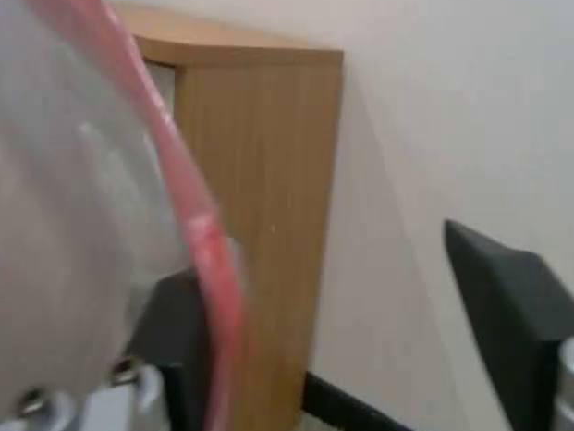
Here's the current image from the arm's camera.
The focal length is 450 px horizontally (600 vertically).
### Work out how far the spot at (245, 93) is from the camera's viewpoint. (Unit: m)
0.429 meters or so.

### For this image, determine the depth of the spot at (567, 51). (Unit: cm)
I'd say 49.6 centimeters.

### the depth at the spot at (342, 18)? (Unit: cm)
It's about 62.3 centimeters away.

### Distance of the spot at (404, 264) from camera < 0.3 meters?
No

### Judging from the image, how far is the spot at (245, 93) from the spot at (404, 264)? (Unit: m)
~0.325 meters

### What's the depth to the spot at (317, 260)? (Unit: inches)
Close to 26.7 inches.

